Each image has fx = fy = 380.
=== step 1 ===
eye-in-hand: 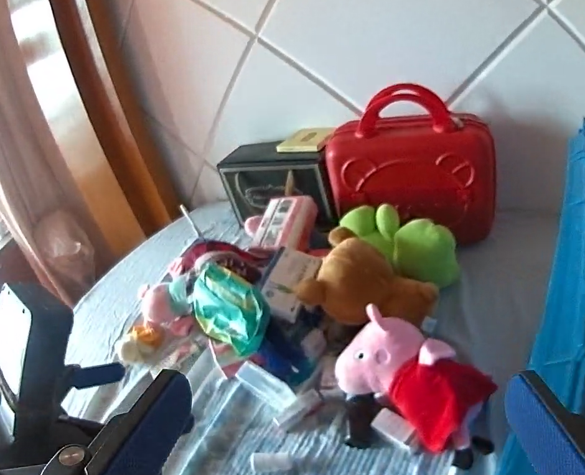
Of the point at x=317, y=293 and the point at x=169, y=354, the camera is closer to the point at x=317, y=293.
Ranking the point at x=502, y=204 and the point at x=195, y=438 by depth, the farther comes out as the point at x=502, y=204.
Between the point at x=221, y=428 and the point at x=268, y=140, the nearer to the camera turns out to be the point at x=221, y=428.
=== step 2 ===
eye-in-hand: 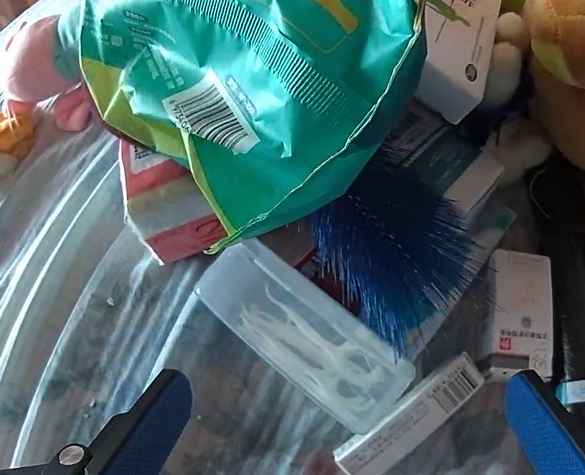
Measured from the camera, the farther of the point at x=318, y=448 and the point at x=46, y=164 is the point at x=46, y=164.
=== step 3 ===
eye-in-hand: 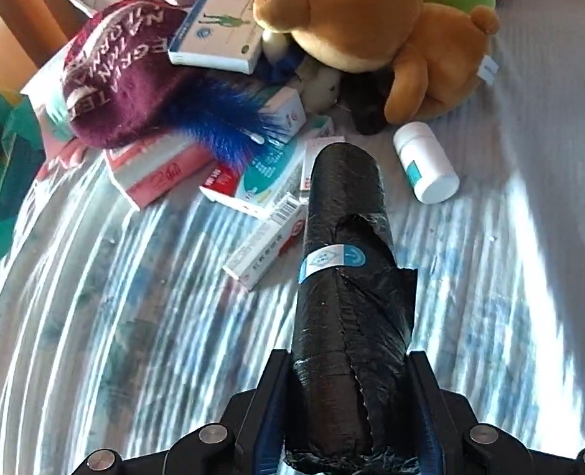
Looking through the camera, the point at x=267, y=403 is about 3.4 inches away.
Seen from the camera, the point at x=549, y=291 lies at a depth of 8.7 inches.
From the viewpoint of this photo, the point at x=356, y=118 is 11.9 inches away.
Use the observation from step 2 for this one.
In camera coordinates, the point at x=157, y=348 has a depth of 7.4 inches.
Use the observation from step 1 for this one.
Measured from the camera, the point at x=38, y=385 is 7.3 inches away.
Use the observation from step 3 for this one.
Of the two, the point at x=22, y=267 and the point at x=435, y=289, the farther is the point at x=22, y=267.
